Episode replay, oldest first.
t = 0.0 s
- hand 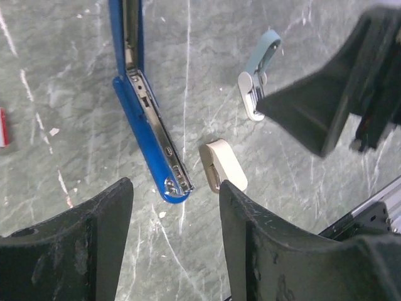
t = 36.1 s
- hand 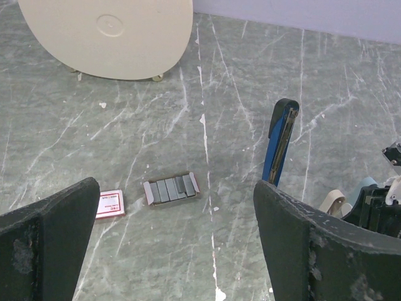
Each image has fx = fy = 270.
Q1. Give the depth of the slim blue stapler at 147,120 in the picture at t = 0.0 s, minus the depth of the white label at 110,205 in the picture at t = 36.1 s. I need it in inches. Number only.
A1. -4.4

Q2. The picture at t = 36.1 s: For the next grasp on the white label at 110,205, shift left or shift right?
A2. left

